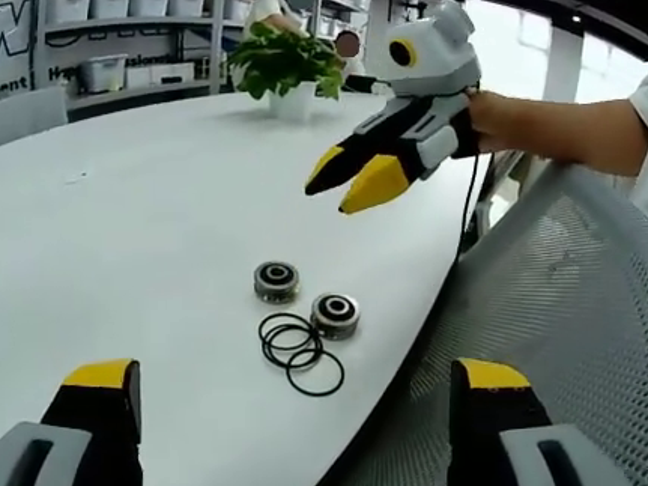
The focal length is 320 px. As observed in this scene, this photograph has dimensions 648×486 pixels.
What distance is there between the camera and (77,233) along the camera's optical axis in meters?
0.316

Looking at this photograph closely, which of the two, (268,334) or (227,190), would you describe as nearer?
(268,334)

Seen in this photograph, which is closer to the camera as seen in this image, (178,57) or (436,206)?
(436,206)

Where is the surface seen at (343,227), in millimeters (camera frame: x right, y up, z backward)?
(26, 20, -416)

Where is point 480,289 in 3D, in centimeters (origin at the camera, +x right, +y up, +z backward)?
(15.9, -4.9, -29.5)

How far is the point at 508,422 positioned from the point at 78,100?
7.997ft

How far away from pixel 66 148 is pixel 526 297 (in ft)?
3.042

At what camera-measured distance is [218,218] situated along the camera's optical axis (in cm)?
39.6

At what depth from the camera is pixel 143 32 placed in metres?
2.025

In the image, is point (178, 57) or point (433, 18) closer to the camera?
point (433, 18)

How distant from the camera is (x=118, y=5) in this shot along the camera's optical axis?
1343mm

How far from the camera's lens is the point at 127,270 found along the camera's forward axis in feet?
0.938

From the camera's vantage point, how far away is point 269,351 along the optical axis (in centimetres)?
24.0

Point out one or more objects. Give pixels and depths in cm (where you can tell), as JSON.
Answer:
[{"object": "rings", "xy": [301, 351]}, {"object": "wheels", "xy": [277, 282], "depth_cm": 28.5}]

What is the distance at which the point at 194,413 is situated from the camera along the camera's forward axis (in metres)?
0.183

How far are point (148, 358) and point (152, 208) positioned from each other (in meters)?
0.254

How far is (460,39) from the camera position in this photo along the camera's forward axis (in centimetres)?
19.9

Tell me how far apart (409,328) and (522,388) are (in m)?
0.203
